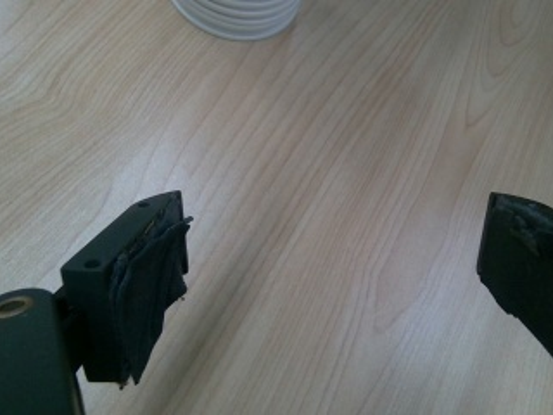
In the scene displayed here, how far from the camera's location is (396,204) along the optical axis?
0.599 ft

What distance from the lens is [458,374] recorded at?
0.162 metres

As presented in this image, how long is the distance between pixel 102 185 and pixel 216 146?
51 millimetres

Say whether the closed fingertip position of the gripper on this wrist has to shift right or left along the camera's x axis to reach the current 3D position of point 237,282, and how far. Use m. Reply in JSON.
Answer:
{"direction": "left", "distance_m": 0.031}

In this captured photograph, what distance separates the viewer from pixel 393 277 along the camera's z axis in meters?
0.171

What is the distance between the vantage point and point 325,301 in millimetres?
161

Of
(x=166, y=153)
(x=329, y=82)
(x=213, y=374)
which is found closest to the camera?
(x=213, y=374)

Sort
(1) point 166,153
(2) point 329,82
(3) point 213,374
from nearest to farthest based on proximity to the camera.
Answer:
(3) point 213,374 → (1) point 166,153 → (2) point 329,82

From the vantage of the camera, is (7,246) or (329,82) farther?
(329,82)

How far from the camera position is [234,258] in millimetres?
160

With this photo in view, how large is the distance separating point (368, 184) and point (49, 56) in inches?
6.25

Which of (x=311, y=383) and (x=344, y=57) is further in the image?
(x=344, y=57)

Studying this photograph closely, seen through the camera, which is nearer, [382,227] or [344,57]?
[382,227]

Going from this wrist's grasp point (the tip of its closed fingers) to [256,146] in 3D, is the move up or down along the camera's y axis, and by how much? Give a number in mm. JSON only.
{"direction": "up", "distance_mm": 36}

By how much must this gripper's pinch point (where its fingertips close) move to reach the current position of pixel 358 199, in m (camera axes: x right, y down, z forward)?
(0.024, -0.011, 0.067)

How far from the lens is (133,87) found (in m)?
0.176

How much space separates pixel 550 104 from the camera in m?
0.226

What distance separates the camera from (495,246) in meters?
0.078

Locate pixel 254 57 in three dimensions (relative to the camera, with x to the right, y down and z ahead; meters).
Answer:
(-0.011, -0.077, 0.194)

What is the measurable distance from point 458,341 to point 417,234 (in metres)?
0.052

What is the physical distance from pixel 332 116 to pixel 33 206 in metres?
0.139

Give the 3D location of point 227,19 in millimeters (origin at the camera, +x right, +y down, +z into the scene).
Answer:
(-24, -91, 183)

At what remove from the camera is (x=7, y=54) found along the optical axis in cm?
17.0

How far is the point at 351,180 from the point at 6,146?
0.489 ft

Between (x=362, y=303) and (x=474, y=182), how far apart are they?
0.309 ft

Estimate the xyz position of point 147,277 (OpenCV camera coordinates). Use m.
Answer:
(-0.025, 0.013, 0.073)

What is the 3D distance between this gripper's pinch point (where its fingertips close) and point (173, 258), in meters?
0.048
